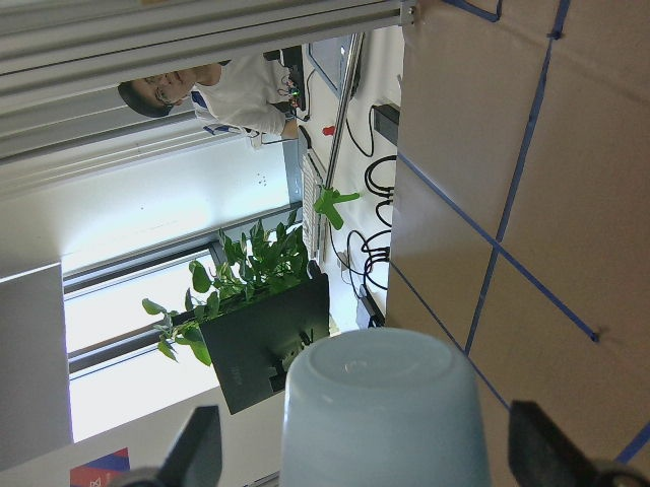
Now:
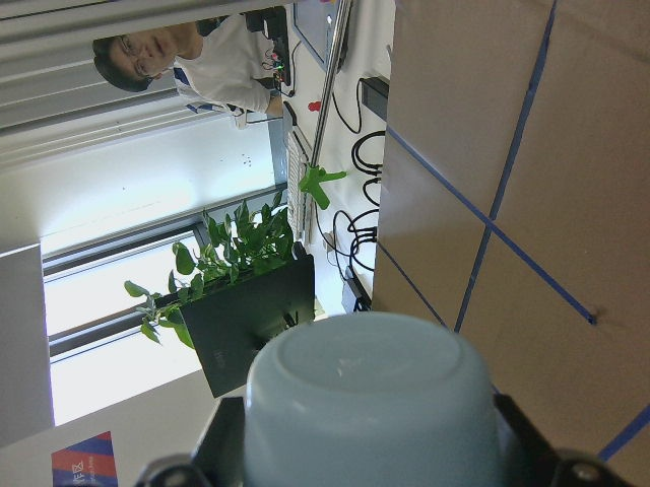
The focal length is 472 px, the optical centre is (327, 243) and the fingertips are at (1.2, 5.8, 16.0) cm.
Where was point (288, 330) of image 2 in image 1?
[314, 343]
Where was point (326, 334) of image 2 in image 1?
[347, 345]
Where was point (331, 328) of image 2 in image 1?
[351, 340]
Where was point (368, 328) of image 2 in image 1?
[381, 340]
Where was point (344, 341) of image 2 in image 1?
[362, 350]
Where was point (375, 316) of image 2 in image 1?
[386, 331]
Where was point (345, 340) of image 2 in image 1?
[363, 349]
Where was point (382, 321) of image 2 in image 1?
[392, 335]
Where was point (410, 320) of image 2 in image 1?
[415, 334]
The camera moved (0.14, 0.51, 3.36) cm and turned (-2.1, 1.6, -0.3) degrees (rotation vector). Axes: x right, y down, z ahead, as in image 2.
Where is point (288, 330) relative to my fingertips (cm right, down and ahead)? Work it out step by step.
Same point in image 1: (314, 343)
Lens distortion: small
Corrected for the turn = (314, 343) rotated by (2.1, -1.6, 0.3) degrees = (300, 325)
Parallax in x = 300 - 288 = 12 px
Pixels from centre = 300 - 327 = -27 px
Depth = (focal length * move right - pixels from centre * move ahead) / parallax = (472 * 0.14 - (-27) * 3.36) / 12 = (66.08 - (-90.72)) / 12 = 156.8 / 12 = 13.1 cm
Right of the camera = (x - centre x) * depth / focal length = (288 - 327) * 13.1 / 472 = -1.1 cm
Down from the camera = (y - centre y) * depth / focal length = (330 - 243) * 13.1 / 472 = 2.4 cm
Offset = (right, down, depth) - fingertips = (-1.1, 2.4, 13.1) - (1.2, 5.8, 16.0) = (-2.3, -3.4, -2.9) cm
If I closed now, would that point be between the fingertips? no
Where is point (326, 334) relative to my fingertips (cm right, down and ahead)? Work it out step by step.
Same point in image 1: (347, 345)
Lens distortion: small
Corrected for the turn = (347, 345) rotated by (2.1, -1.6, 0.3) degrees = (333, 327)
Parallax in x = 333 - 326 = 7 px, too small to triangulate
Estimated depth ~ 14.3 cm
Right of the camera = (x - centre x) * depth / focal length = (326 - 327) * 14.3 / 472 = 0.0 cm
Down from the camera = (y - centre y) * depth / focal length = (334 - 243) * 14.3 / 472 = 2.8 cm
Offset = (right, down, depth) - fingertips = (0.0, 2.8, 14.3) - (1.2, 5.8, 16.0) = (-1.2, -3.0, -1.7) cm
If I closed now, would that point be between the fingertips? no
